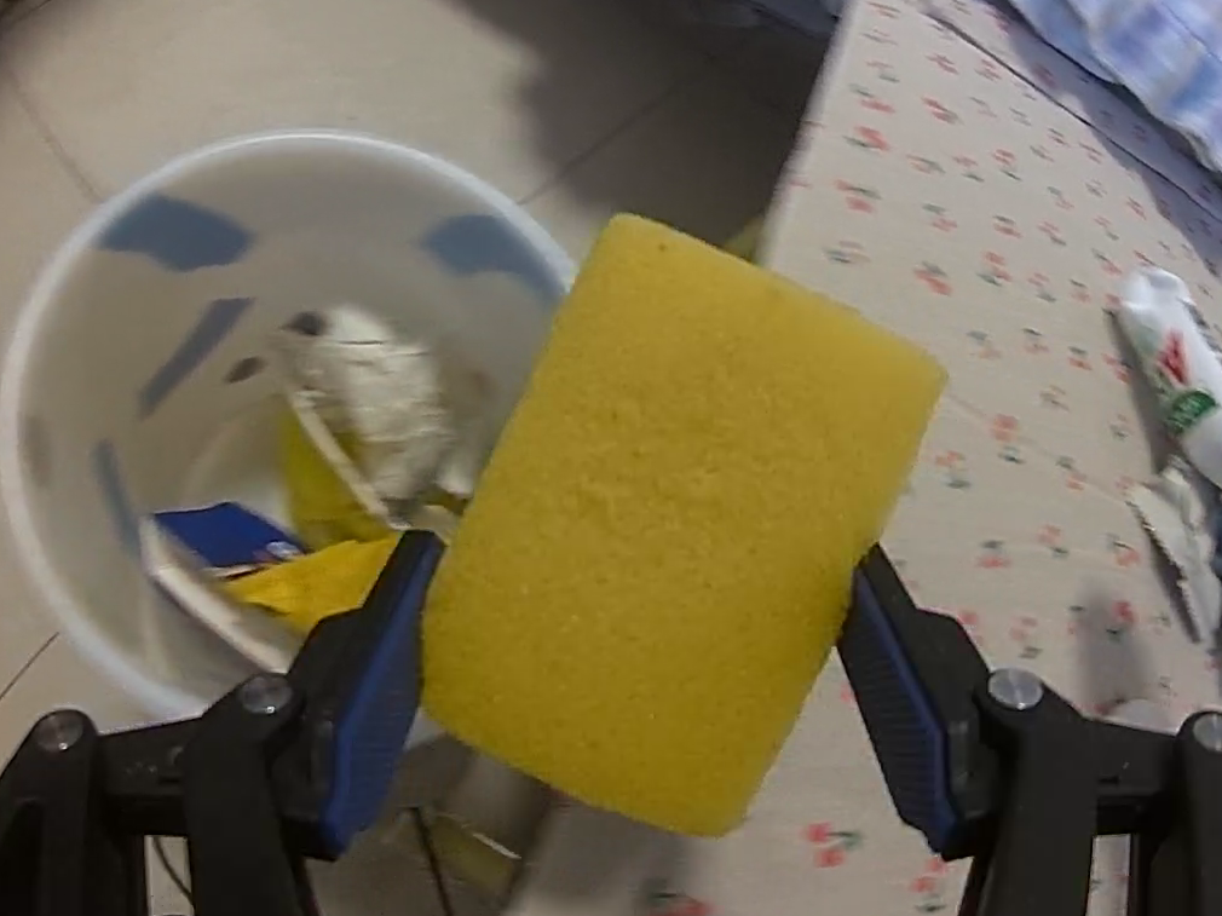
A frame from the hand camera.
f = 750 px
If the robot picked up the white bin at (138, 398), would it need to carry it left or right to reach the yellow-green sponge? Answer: Right
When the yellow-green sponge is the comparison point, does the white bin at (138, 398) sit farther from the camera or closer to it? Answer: Farther
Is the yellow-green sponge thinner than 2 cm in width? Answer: No
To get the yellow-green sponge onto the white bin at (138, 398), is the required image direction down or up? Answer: Up
